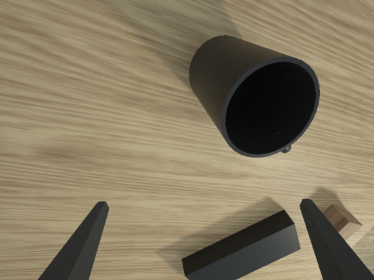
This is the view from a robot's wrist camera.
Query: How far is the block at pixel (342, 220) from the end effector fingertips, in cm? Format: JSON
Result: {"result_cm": 40.3}
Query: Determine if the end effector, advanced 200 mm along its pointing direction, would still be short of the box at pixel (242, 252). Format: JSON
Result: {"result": false}
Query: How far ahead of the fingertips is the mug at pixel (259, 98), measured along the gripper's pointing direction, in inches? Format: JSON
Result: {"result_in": 5.7}
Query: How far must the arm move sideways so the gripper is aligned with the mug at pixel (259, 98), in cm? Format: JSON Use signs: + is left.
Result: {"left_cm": -5.7}
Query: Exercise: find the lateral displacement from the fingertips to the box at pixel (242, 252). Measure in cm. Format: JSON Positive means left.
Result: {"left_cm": -6.8}
